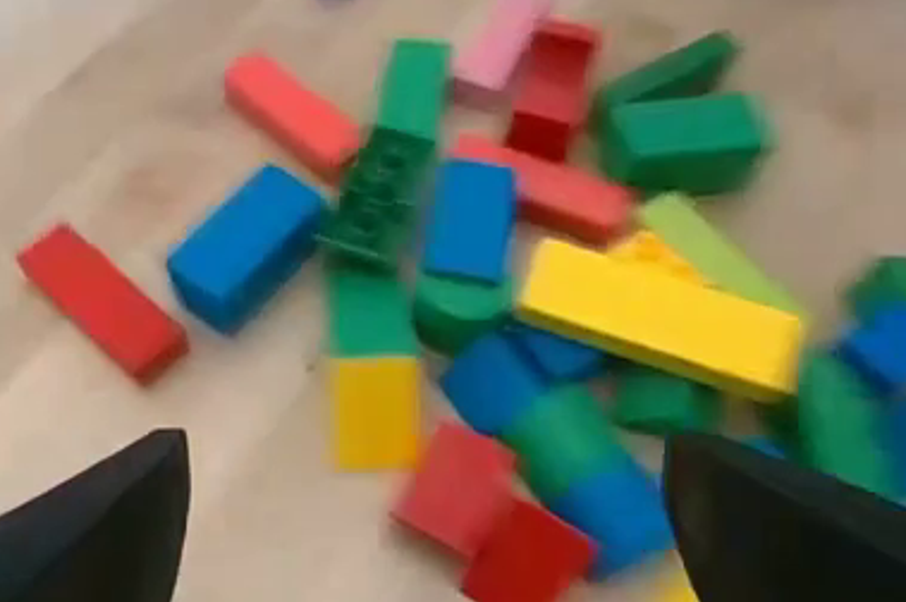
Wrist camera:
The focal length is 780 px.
Operator: Without any mirroring error, which side of the gripper does the green block at 682,146 show up on in the camera image, right or left?
Robot: right
Operator: If the green block at 682,146 got shoved away from the small red block at 534,557, would it move to the right from the camera's view?
Robot: yes
Operator: Were the small red block at 534,557 swapped with the blue block at 240,254, would the small red block at 534,557 move toward the right side of the frame?
Robot: no
Operator: In the unaltered camera image, is the blue block at 240,254 to the left or right of the gripper?
Robot: left
Operator: Pushing the long red block at 96,297 leftward: does that bring it nearer the image centre?
Robot: no
